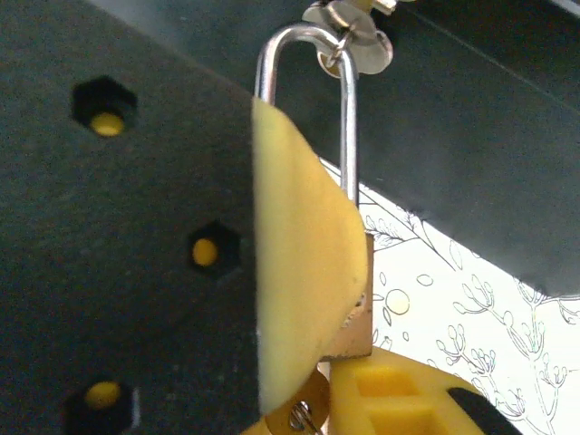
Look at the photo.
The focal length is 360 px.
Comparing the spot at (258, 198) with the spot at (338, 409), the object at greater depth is the spot at (338, 409).
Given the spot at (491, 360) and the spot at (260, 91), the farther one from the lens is the spot at (491, 360).
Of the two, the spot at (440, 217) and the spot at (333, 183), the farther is the spot at (440, 217).
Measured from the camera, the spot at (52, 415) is 0.03m away.
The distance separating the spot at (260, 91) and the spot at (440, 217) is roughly 0.09m.
